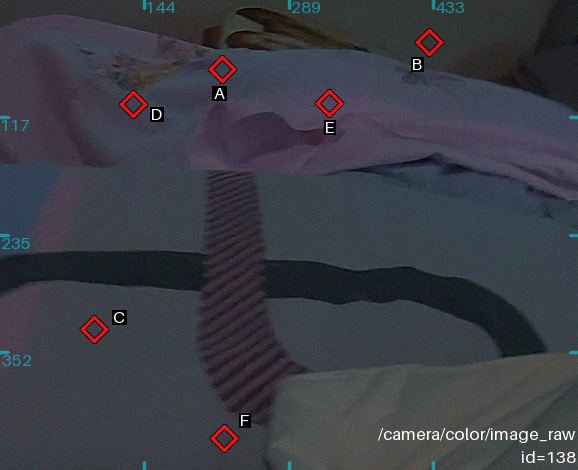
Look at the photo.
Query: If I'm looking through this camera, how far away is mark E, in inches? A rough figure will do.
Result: 18 inches.
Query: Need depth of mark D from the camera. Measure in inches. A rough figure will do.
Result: 23 inches.
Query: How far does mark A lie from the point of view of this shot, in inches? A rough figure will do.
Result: 23 inches.
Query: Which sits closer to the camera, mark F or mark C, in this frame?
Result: Mark F.
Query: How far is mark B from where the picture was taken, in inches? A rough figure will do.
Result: 61 inches.
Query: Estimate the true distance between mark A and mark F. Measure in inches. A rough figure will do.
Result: 19 inches.
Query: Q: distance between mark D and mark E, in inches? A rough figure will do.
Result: 9 inches.
